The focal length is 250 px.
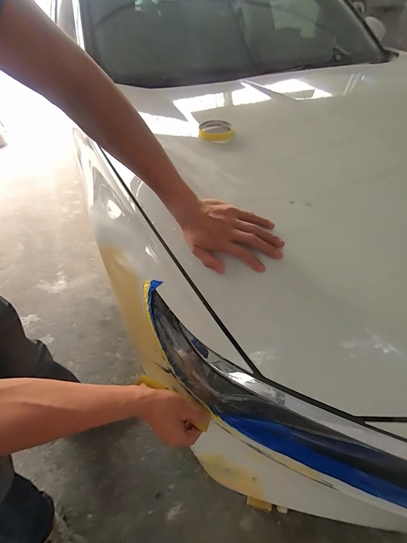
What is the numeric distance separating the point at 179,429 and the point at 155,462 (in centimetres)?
67.7

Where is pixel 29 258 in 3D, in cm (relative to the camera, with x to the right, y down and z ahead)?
(-118.2, -9.0, 170.8)

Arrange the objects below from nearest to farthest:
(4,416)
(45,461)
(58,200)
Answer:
(4,416)
(45,461)
(58,200)

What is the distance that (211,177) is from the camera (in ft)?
1.64

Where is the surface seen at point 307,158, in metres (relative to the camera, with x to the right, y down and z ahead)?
(0.541, -0.592, 1.317)

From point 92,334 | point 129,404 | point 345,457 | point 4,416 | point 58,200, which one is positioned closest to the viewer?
point 4,416

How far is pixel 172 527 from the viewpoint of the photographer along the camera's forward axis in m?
0.79

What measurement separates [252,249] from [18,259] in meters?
1.83

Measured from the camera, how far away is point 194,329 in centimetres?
41.9

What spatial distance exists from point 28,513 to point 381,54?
7.591ft

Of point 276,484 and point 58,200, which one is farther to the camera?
point 58,200

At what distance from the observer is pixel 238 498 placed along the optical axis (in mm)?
822

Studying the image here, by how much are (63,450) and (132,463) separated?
0.854 ft

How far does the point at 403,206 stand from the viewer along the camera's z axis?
1539 mm

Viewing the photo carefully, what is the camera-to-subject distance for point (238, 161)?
21.10 inches

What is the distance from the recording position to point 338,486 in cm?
40.8

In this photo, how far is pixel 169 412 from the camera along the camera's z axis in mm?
393

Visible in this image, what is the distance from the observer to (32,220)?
6.721 feet

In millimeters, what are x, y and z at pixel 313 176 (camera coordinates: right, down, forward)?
(604, -525, 1389)

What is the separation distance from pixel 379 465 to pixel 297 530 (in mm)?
577

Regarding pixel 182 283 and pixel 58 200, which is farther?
pixel 58 200

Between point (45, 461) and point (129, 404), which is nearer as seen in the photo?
point (129, 404)

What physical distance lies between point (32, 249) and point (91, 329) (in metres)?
0.91
